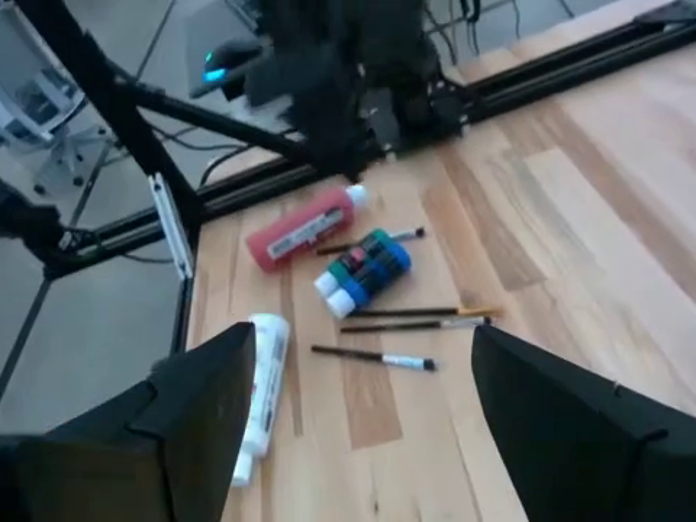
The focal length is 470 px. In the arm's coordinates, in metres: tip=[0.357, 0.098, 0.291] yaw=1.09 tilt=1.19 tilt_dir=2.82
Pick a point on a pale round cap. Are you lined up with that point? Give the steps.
Pale round cap: pixel (341, 303)
Where the gripper would land, going straight down: below the image
Offset right in the image: about -0.092 m
Offset up in the image: about 0.258 m
Image right, in the arm's axes = (cos(yaw), sin(yaw)) = (cos(1.09), sin(1.09)) = (0.462, 0.887)
Image up, in the arm's axes = (-sin(yaw), cos(yaw)) = (-0.887, 0.462)
Move = offset right * image right + offset up * image up = -0.092 * (0.462, 0.887) + 0.258 * (-0.887, 0.462) = (-0.271, 0.038) m
Goal = tip + move = (0.357, 0.098) + (-0.271, 0.038) = (0.086, 0.136) m
Distance to move = sqrt((-0.271)^2 + 0.038^2) = 0.274 m
Lined up (within 0.02 m)? 0.274 >= 0.02, so no
